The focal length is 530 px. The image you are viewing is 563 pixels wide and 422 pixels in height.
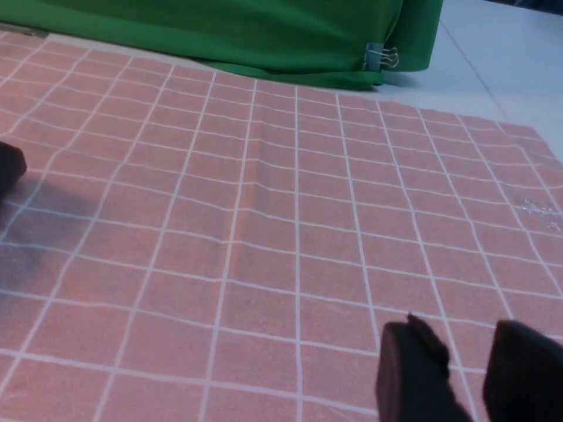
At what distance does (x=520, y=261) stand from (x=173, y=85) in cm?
38.2

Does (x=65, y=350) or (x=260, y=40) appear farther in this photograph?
(x=260, y=40)

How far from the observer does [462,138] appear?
580 millimetres

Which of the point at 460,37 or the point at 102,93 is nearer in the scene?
the point at 102,93

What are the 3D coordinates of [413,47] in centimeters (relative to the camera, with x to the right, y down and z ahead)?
(16.8, -20.9, 69.4)

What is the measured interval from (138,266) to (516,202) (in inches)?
13.27

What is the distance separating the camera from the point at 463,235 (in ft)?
1.390

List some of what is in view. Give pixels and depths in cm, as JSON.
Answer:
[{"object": "binder clip", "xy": [380, 55], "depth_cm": 66.6}]

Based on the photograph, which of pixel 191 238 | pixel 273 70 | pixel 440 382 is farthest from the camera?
pixel 273 70

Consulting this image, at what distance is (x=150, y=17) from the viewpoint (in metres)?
0.612

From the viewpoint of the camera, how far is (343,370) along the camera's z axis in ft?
0.955

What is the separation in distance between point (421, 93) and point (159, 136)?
35.9 cm

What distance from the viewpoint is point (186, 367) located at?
27.5 centimetres

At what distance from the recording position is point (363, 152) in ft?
1.694

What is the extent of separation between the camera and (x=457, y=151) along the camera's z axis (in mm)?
552

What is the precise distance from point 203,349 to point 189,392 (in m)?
0.029

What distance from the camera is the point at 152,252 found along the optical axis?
0.345 meters

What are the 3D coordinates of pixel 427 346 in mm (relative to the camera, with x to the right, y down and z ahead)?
(27, 25, 98)
